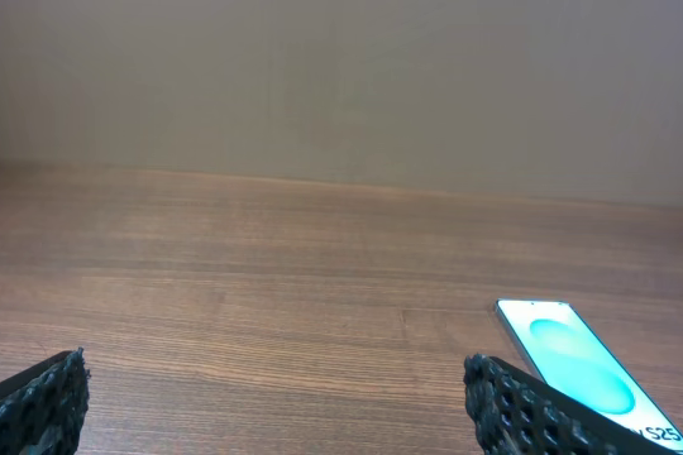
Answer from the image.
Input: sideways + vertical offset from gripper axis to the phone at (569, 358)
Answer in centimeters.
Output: 23 right, 16 down
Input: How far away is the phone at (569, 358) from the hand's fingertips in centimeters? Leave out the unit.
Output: 33
